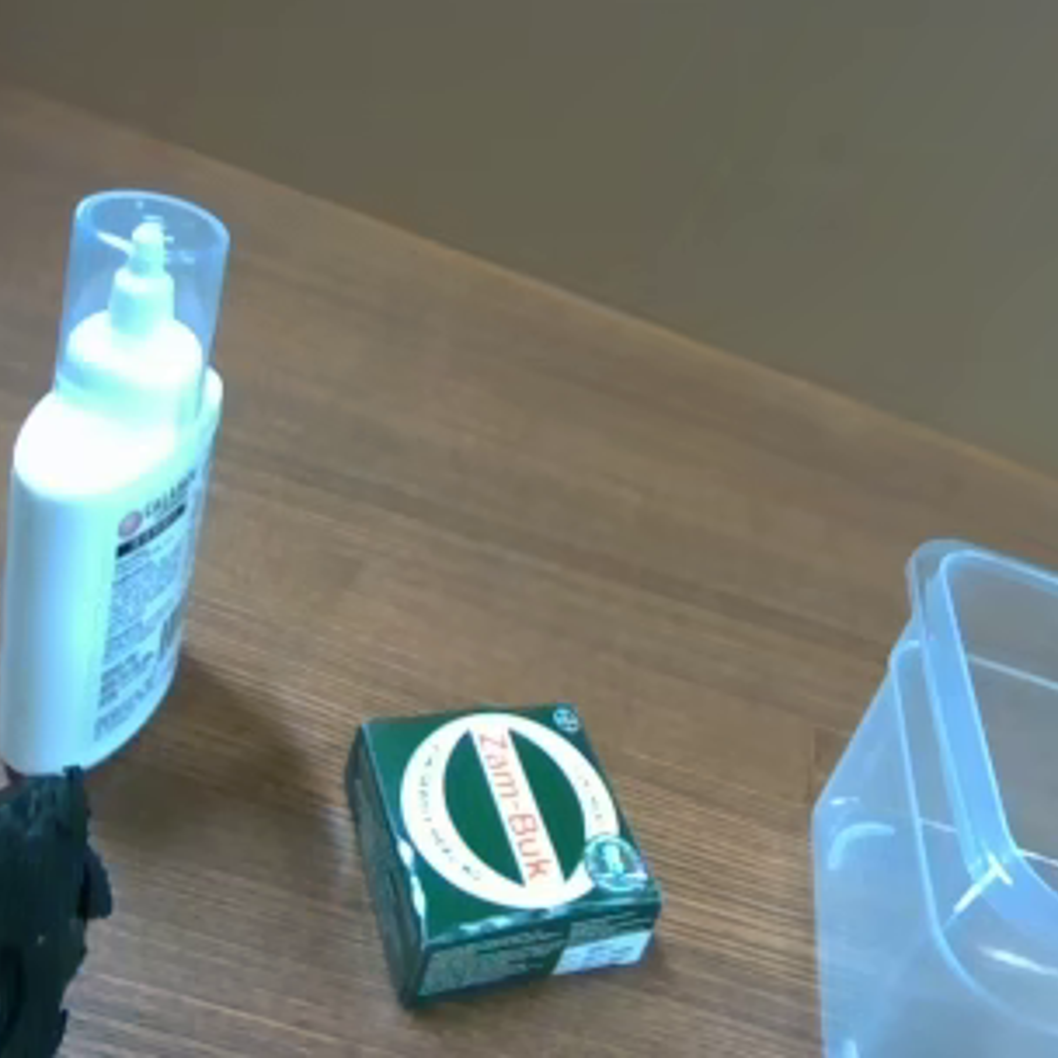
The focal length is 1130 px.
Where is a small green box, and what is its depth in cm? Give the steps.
Pixel: (502, 843)
Opposite edges: (475, 712), (531, 978)
Apparent span = √((531 - 475)² + (978 - 712)²) = 272 px
Actual span ≈ 6.5 cm
Distance from the camera = focal length × actual span / apparent span = 1130 × 6.5 / 272 = 27.0 cm
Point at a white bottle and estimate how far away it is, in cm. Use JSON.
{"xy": [109, 520], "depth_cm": 23.2}
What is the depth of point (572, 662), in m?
0.37
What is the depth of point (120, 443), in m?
0.23
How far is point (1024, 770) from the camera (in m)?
0.34
